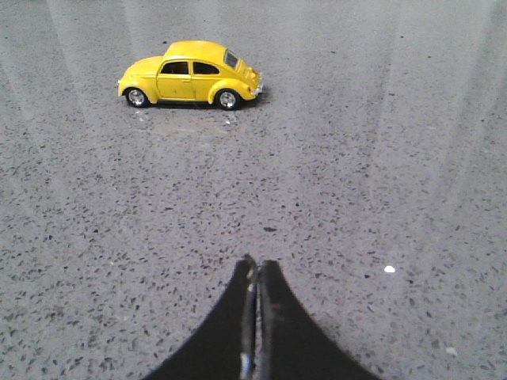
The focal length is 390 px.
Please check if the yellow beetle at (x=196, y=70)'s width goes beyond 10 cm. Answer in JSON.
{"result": false}

